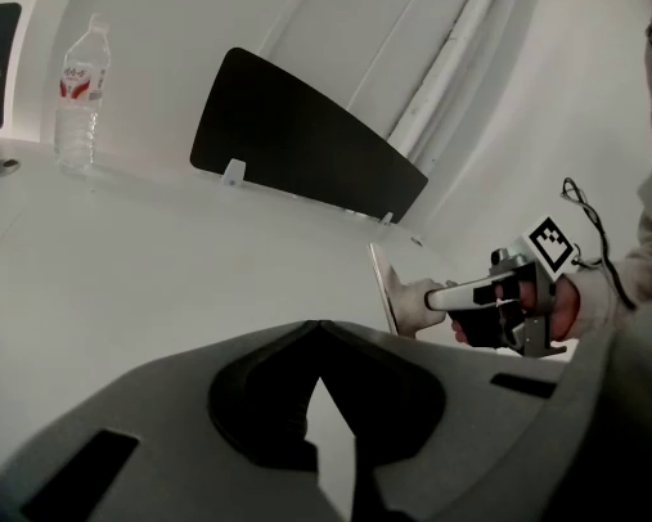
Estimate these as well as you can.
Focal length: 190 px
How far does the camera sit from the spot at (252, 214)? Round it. Approx. 36 centimetres
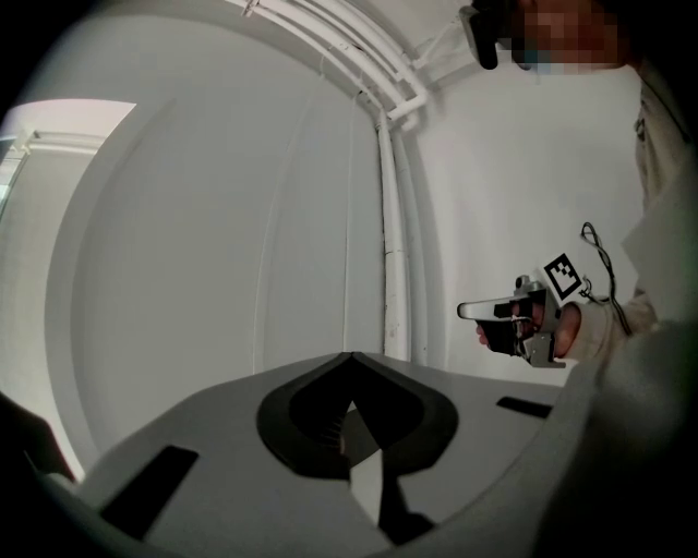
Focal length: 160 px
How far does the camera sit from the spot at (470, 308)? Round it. Approx. 21 centimetres
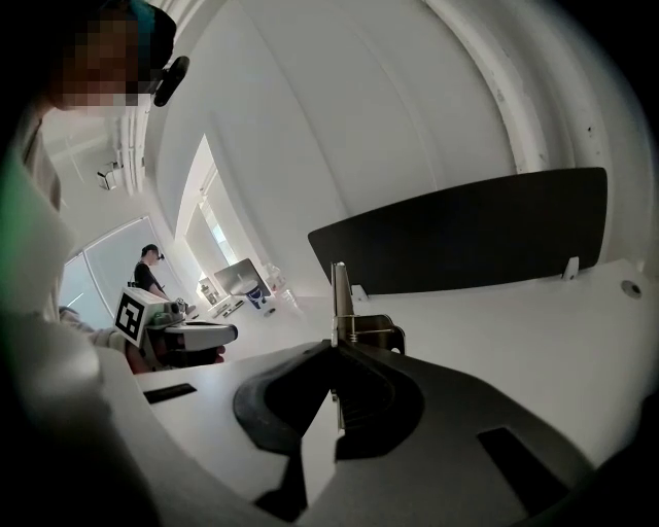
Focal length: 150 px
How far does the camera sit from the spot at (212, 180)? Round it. Approx. 98 centimetres
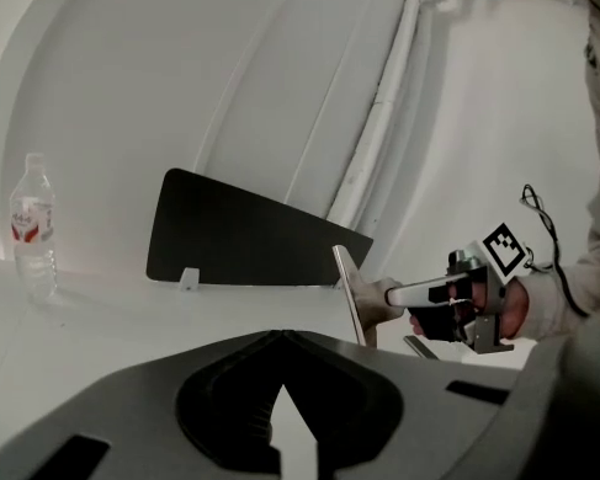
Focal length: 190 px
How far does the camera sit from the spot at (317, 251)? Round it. Approx. 63 centimetres
